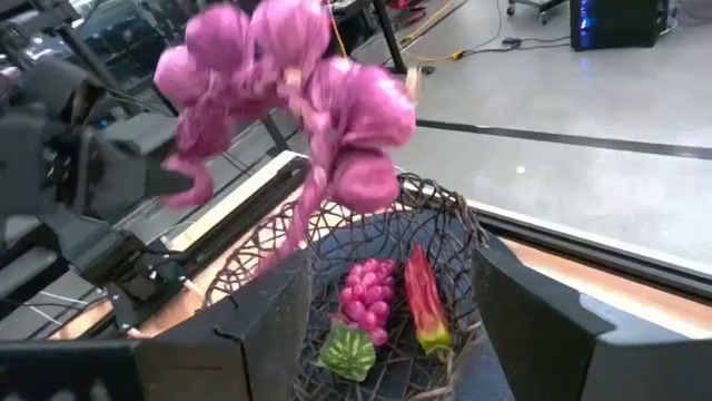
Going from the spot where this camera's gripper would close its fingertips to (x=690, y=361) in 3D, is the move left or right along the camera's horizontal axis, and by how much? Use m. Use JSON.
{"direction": "right", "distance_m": 0.029}

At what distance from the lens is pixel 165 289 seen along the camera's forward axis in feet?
2.01

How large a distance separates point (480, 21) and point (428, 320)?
3.91m

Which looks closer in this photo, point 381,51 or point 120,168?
point 120,168

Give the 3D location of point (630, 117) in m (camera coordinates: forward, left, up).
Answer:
(1.811, -1.354, 0.419)

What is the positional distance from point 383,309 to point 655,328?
319 millimetres

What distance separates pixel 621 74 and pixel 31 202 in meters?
2.67

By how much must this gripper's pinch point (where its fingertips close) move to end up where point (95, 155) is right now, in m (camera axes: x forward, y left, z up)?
(0.157, 0.210, 0.052)

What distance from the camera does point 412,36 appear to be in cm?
389.0

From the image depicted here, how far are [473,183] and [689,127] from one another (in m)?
0.97

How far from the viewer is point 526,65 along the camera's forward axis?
2.61m

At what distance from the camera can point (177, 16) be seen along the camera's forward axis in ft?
10.22

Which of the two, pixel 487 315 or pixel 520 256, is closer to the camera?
pixel 487 315

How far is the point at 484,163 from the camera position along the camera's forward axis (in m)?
1.97

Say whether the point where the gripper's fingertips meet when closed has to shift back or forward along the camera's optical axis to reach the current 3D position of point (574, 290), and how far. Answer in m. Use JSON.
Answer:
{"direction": "back", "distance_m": 0.033}

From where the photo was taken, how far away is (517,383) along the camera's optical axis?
0.08m

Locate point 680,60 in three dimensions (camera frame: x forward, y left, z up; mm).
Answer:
(1994, -1768, 777)

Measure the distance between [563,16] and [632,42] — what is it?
33.18 inches

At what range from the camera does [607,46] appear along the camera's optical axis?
237.8 cm

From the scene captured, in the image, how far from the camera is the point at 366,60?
3.80 meters

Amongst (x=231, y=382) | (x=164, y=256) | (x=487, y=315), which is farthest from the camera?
(x=164, y=256)

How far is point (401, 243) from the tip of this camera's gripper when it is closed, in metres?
0.39

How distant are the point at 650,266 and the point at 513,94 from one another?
229.5 cm

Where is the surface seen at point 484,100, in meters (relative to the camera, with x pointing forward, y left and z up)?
(2.463, -0.831, 0.680)

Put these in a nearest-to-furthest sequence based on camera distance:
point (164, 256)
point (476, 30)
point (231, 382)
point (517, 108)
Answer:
1. point (231, 382)
2. point (164, 256)
3. point (517, 108)
4. point (476, 30)

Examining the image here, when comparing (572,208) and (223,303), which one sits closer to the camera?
(223,303)

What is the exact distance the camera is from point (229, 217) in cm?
71.8
